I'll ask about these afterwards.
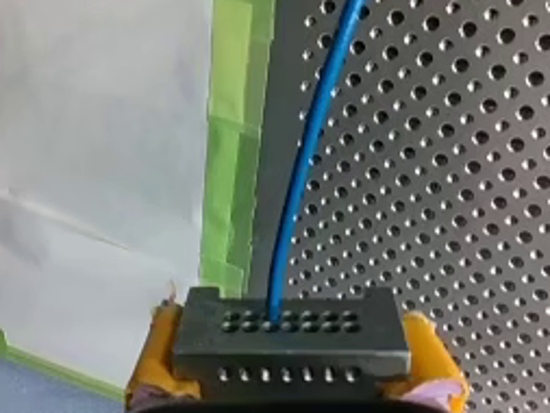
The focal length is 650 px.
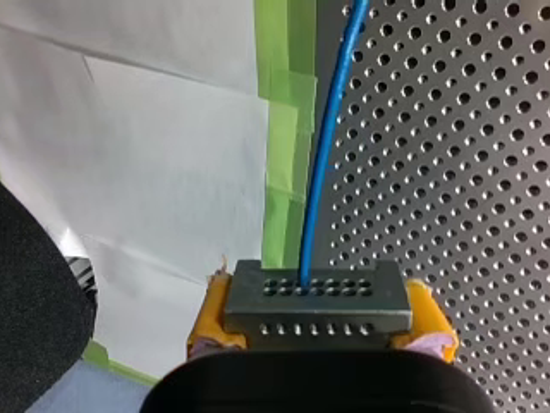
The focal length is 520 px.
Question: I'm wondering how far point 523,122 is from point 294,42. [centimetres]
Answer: 17.7

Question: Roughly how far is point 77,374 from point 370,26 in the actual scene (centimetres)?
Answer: 69.5

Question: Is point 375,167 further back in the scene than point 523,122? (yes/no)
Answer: Yes.

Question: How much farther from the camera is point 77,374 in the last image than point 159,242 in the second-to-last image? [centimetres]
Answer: 26.7

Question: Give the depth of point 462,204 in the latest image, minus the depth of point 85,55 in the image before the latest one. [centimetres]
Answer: -8.1

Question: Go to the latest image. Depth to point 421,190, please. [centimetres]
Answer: 41.2

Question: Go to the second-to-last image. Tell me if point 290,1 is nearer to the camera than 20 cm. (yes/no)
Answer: No.

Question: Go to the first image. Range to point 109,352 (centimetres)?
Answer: 65.9

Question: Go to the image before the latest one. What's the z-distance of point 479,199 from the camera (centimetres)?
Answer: 40.8

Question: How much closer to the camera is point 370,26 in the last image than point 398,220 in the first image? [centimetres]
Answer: 7.1

